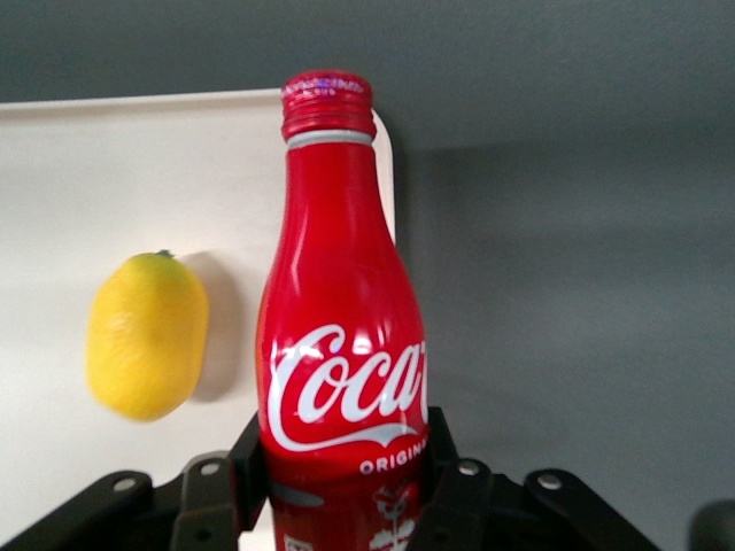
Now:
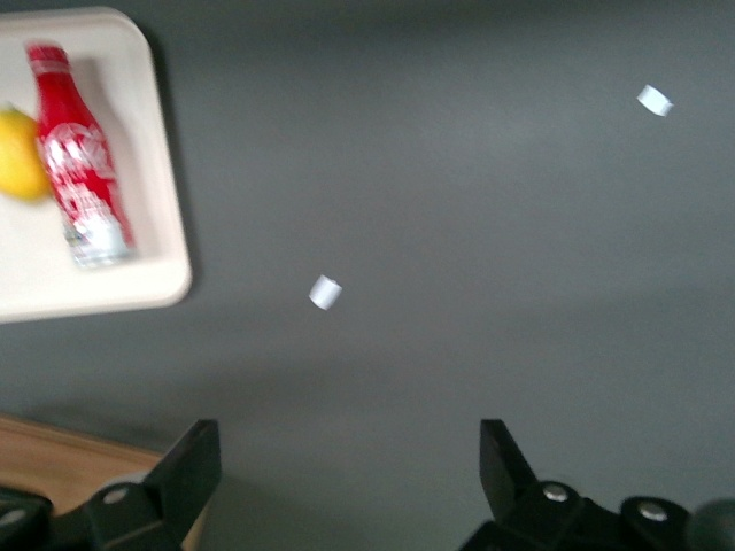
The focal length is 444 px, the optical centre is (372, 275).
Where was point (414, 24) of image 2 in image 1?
out of view
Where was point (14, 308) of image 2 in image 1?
out of view
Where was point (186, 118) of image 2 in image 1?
[433, 276]
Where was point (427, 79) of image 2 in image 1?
out of view
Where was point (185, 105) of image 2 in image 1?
[434, 253]
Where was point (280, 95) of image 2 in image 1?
[606, 246]
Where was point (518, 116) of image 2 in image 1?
out of view
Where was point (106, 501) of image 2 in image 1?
on the gripper
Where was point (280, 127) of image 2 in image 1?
[598, 301]
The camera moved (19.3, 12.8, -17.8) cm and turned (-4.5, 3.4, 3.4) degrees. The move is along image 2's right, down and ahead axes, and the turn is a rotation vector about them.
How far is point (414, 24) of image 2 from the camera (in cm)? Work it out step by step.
Match in image 1: out of view, so can't triangulate
Depth ≈ 40.5 cm
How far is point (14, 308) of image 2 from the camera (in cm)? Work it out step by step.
Match in image 1: out of view, so can't triangulate
Depth ≈ 44.2 cm
